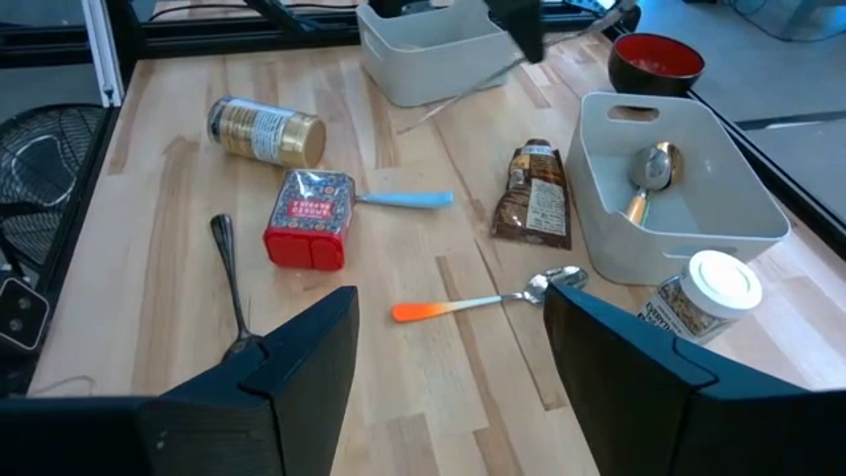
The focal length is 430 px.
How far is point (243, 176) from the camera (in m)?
0.457
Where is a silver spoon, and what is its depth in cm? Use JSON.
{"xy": [571, 277], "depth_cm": 36.7}
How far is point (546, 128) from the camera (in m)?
0.540
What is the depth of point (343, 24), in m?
0.646
